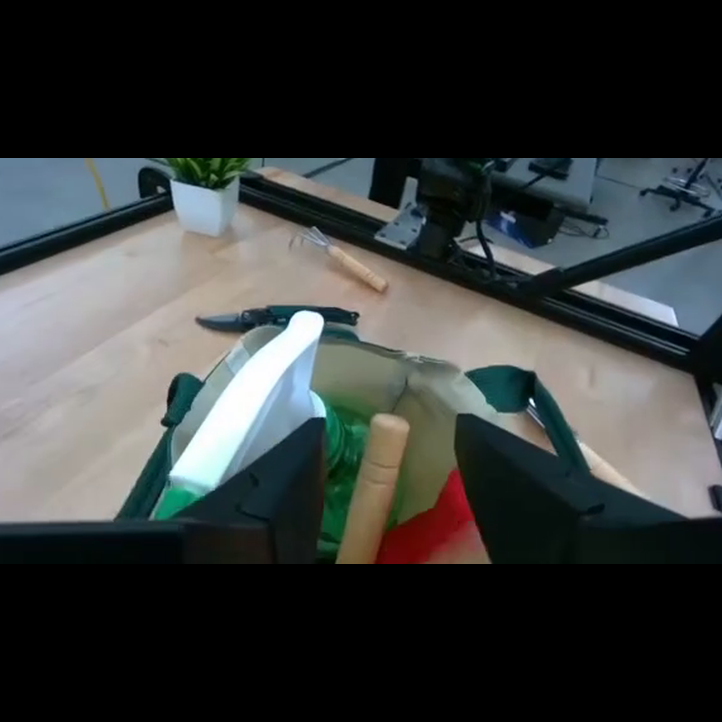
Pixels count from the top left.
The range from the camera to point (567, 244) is 305.7 cm.
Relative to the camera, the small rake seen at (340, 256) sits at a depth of 53.1 cm.
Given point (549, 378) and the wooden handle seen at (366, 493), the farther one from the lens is point (549, 378).
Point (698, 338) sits 52.8 cm from the camera.
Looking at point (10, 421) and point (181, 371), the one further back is point (181, 371).
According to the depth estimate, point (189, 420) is 15.9 cm from the camera.
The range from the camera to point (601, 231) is 340.4 cm.
